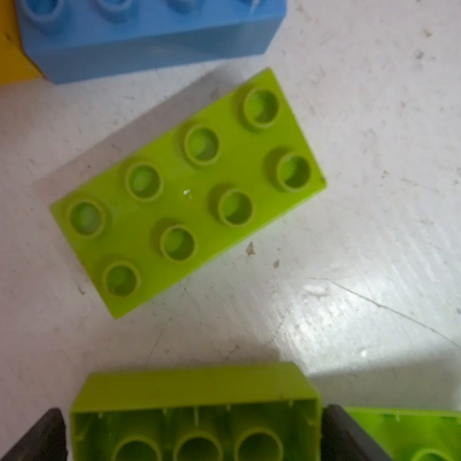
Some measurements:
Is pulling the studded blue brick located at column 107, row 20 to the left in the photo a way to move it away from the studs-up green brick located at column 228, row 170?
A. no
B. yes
B.
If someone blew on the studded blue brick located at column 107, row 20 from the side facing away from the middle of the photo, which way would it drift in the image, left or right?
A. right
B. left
A.
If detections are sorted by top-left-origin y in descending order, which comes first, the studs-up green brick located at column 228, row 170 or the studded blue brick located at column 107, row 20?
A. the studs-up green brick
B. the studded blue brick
A.
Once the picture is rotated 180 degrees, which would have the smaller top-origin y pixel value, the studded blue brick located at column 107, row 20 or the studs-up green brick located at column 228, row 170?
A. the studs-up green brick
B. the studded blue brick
A.
